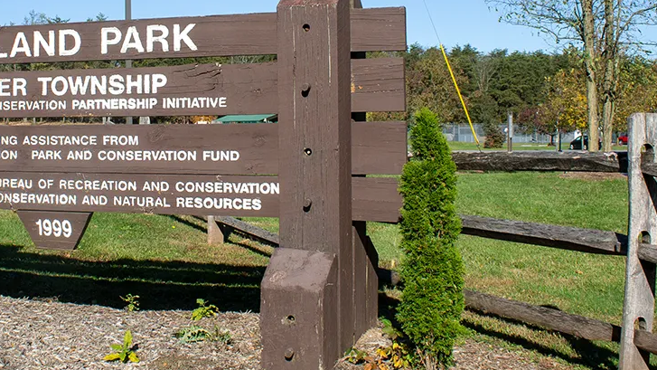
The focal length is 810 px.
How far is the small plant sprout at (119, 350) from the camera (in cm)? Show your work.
Opposite edges: (103, 358), (139, 358)
Physical size ≈ 22.9 cm
Size in the image = 139 − 103 = 36 px
Depth = focal length × physical size ÷ size in the image = 810 × 22.9 ÷ 36 = 515.2 cm
